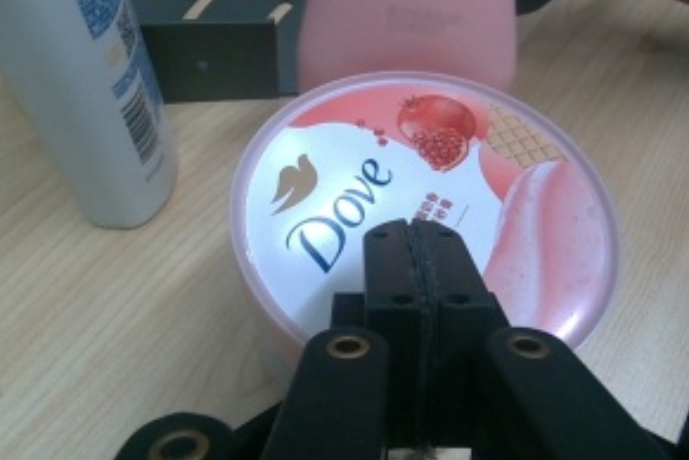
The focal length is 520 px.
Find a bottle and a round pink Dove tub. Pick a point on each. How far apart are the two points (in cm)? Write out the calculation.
Bottle: pixel (48, 13), depth ≈ 12.7 cm
Round pink Dove tub: pixel (389, 148), depth ≈ 12.3 cm
Difference across the image ≈ 9.2 cm
Depth difference = 12.7 − 12.3 = 0.4 cm
Straight-line distance = √(difference across the image² + depth difference²) = √(9.2² + 0.4²) = 9.2 cm
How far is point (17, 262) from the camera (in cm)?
18.7
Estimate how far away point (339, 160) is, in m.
0.118
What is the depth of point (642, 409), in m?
0.175
